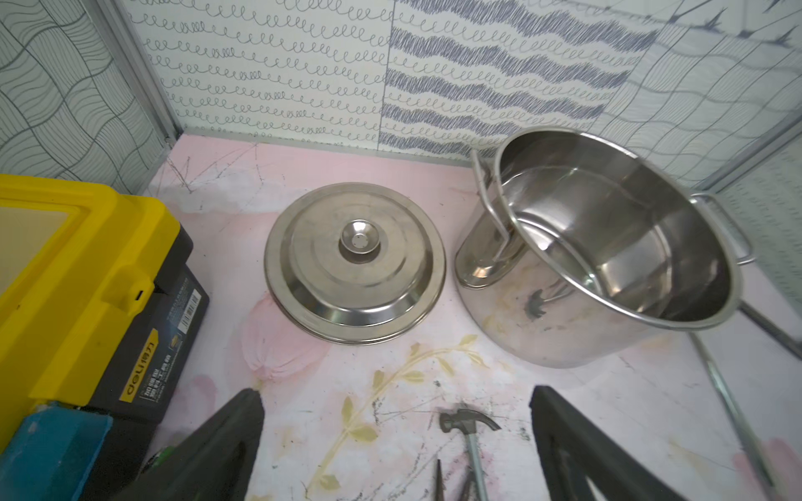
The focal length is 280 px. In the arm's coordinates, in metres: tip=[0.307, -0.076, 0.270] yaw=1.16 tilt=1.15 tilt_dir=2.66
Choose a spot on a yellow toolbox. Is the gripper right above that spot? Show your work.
Yellow toolbox: pixel (90, 242)
Going straight down, the gripper lands at: (361, 458)
Gap right in the picture ≈ -0.198 m
Gap up in the picture ≈ 0.100 m
Picture right, in the arm's axes = (cos(yaw), sin(yaw)) = (cos(1.16), sin(1.16)) = (0.399, 0.917)
Picture up, in the arm's axes = (-sin(yaw), cos(yaw)) = (-0.917, 0.399)
Move = gap right × picture right + gap up × picture up = -0.198 × (0.399, 0.917) + 0.100 × (-0.917, 0.399) = (-0.171, -0.142) m
Target = tip + move = (0.307, -0.076) + (-0.171, -0.142) = (0.136, -0.218) m
Length of the move = √((-0.171)² + (-0.142)²) = 0.222 m
Lined up (within 0.02 m)? 0.222 ≥ 0.02, so no
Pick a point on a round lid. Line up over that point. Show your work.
Round lid: pixel (355, 254)
Going straight down, the gripper lands at: (361, 458)
Gap right in the picture ≈ -0.026 m
Gap up in the picture ≈ 0.215 m
Picture right, in the arm's axes = (cos(yaw), sin(yaw)) = (cos(1.16), sin(1.16)) = (0.399, 0.917)
Picture up, in the arm's axes = (-sin(yaw), cos(yaw)) = (-0.917, 0.399)
Move = gap right × picture right + gap up × picture up = -0.026 × (0.399, 0.917) + 0.215 × (-0.917, 0.399) = (-0.208, 0.062) m
Target = tip + move = (0.307, -0.076) + (-0.208, 0.062) = (0.099, -0.014) m
Length of the move = √((-0.208)² + 0.062²) = 0.217 m
Lined up before the move (within 0.02 m)? 0.217 ≥ 0.02, so no
